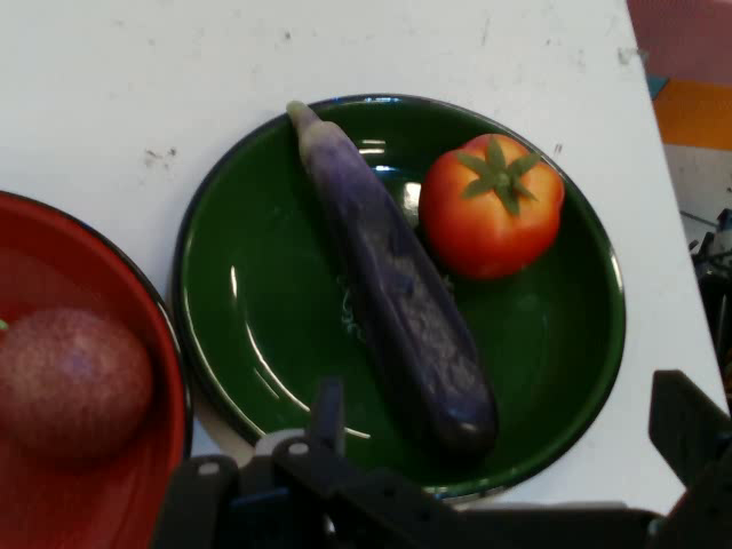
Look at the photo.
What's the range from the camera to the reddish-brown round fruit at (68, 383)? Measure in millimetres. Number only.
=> 274
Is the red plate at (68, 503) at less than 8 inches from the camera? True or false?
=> False
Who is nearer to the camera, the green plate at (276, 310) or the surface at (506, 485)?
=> surface at (506, 485)
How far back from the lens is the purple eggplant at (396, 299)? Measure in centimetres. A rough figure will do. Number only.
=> 33
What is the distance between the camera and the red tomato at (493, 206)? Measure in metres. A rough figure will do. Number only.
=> 0.33
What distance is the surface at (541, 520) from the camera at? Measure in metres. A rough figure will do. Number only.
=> 0.11
